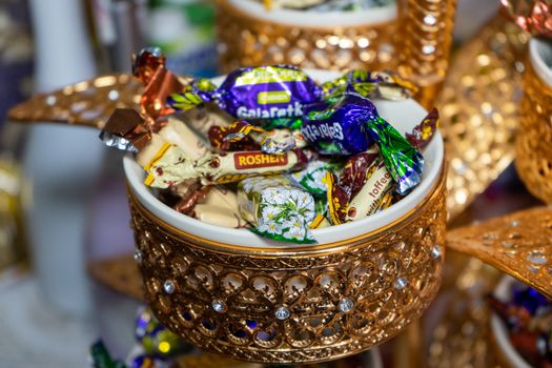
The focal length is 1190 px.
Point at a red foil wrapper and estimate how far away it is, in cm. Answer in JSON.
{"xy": [156, 84], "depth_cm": 52.3}
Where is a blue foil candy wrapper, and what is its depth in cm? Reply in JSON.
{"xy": [256, 94], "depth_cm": 51.3}
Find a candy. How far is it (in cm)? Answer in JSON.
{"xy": [217, 166], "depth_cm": 48.9}
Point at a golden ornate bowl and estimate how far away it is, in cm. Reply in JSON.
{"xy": [294, 279], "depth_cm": 45.6}
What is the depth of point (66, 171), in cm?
78.1
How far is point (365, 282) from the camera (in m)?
0.462
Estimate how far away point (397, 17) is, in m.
0.591
